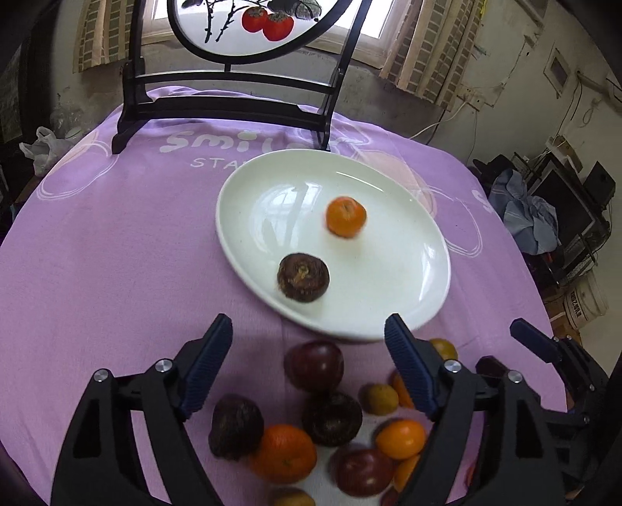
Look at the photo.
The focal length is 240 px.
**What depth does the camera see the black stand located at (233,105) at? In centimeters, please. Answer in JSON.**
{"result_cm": 31.7}

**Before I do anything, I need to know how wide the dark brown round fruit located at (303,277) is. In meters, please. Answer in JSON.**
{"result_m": 0.041}

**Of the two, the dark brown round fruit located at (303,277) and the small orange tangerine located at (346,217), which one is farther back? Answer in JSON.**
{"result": "small orange tangerine"}

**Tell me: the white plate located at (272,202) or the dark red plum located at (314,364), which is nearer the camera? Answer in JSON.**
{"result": "dark red plum"}

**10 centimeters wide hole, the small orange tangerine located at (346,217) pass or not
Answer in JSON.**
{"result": true}

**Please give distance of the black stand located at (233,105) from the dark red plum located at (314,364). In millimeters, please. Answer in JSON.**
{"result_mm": 378}

